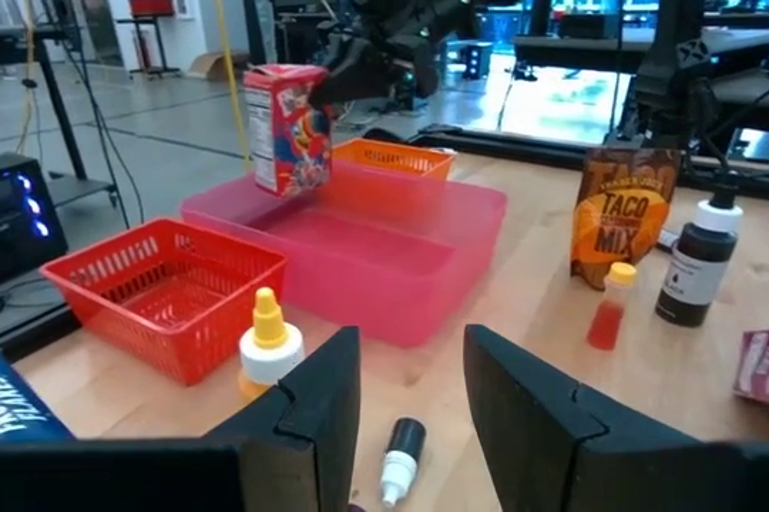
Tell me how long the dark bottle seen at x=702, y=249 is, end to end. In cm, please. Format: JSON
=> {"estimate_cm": 11.0}
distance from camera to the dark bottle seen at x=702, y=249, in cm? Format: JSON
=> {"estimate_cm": 32.9}
